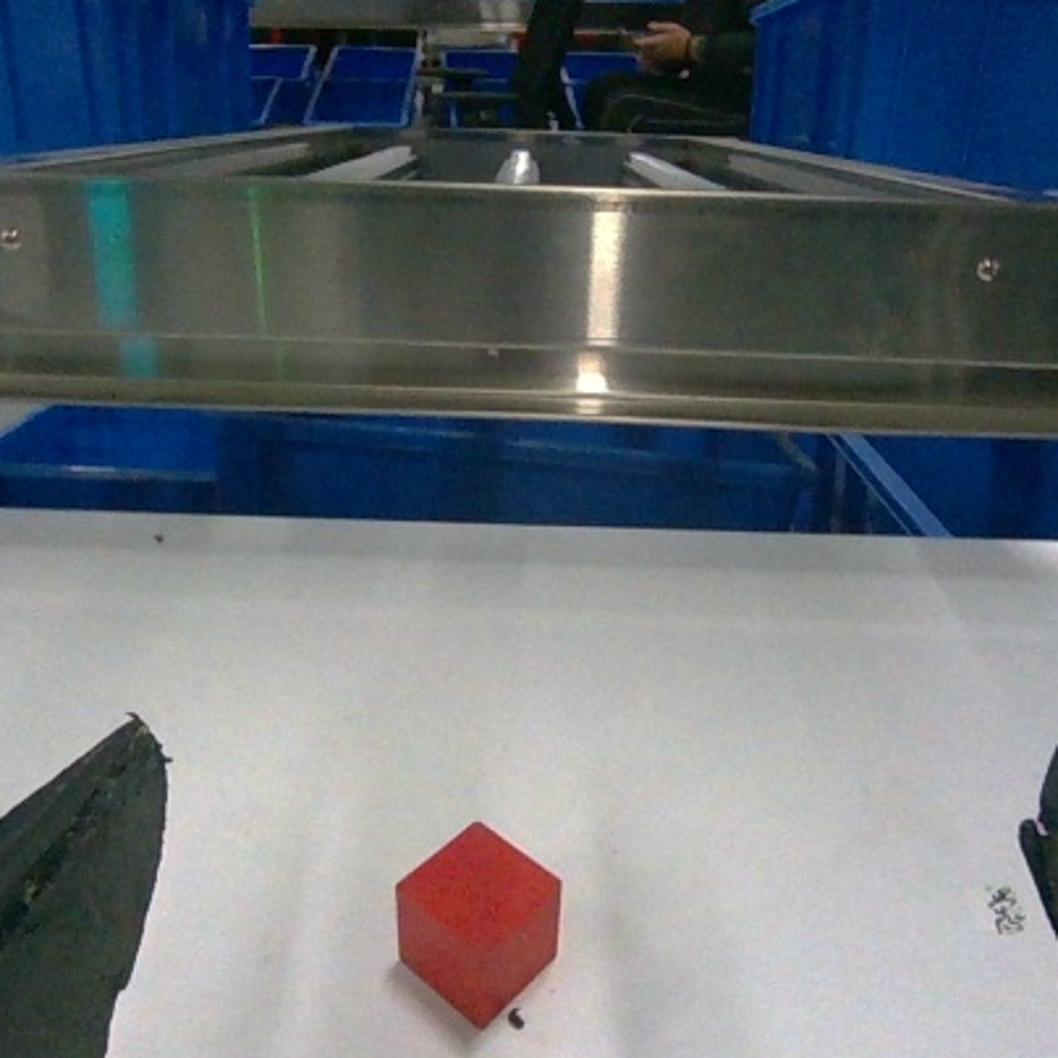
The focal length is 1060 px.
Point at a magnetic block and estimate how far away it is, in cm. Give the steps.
Location: (477, 923)
Edges: (422, 978), (533, 859)
Apparent size = √((533 - 422)² + (978 - 859)²) = 163 px
Physical size ≈ 4.8 cm
Distance from the camera = focal length · physical size / apparent size = 1060 · 4.8 / 163 = 31.2 cm
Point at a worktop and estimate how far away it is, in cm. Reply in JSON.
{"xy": [745, 666], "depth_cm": 44.8}
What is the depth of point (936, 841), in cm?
36.7
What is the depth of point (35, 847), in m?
0.079
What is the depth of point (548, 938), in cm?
30.9
